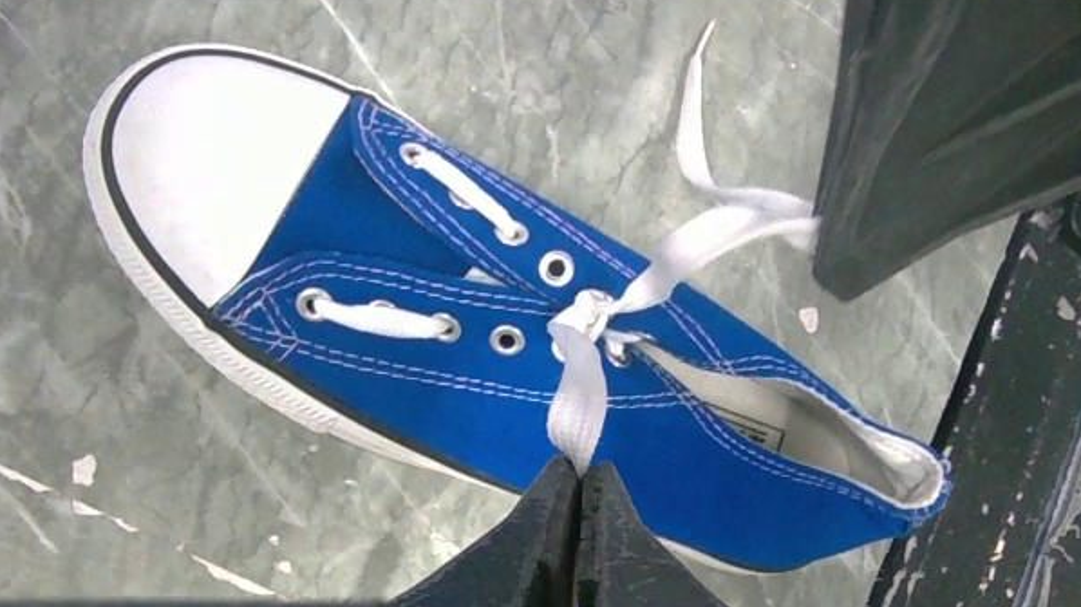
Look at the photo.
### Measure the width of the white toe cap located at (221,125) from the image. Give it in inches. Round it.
2 in

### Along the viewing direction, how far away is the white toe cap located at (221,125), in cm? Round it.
20 cm

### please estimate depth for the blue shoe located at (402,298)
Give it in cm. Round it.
21 cm

